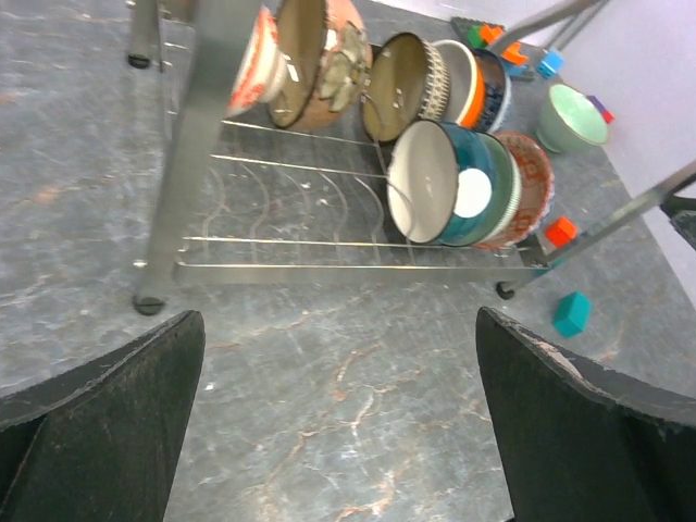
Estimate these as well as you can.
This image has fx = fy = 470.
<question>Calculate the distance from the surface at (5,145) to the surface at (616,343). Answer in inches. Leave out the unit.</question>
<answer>26.7</answer>
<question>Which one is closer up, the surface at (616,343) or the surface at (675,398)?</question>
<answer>surface at (675,398)</answer>
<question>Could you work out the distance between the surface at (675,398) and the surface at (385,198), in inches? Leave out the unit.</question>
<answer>18.1</answer>
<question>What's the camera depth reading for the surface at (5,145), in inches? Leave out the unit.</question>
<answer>14.7</answer>
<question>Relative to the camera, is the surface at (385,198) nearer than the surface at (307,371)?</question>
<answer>no</answer>
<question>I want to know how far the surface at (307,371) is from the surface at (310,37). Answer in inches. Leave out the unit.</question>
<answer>11.1</answer>
